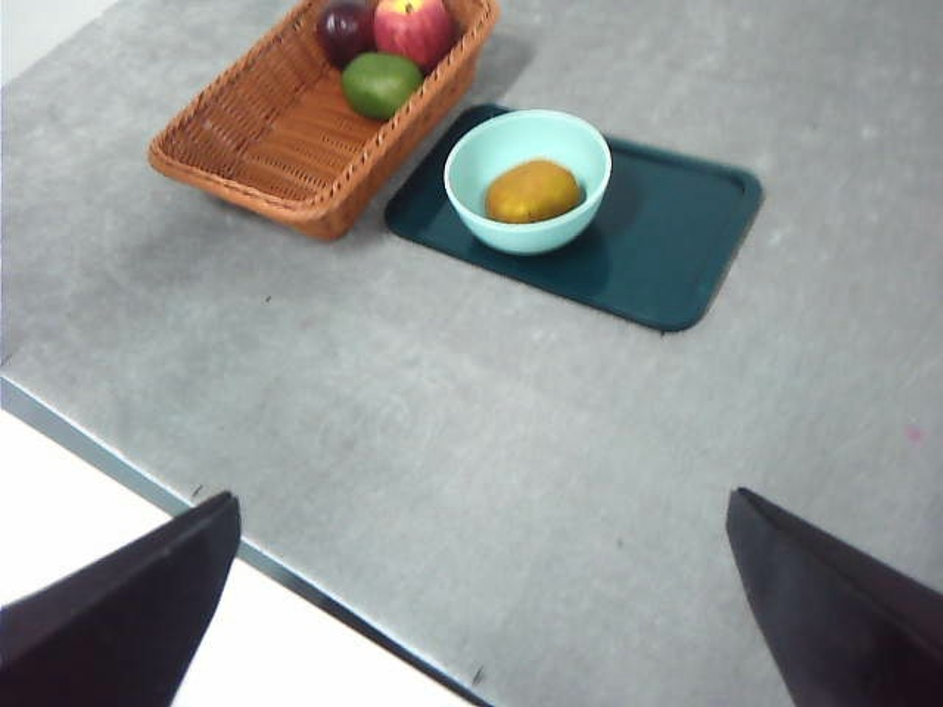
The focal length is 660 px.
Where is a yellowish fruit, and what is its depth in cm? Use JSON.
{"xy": [534, 190], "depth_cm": 47.4}
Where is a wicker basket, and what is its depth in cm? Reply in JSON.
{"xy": [293, 140], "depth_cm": 60.8}
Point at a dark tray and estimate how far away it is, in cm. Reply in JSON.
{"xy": [672, 234], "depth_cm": 49.7}
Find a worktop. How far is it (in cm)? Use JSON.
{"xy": [560, 442], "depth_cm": 42.5}
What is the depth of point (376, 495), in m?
0.423
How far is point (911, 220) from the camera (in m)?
0.478
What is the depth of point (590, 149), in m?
0.490
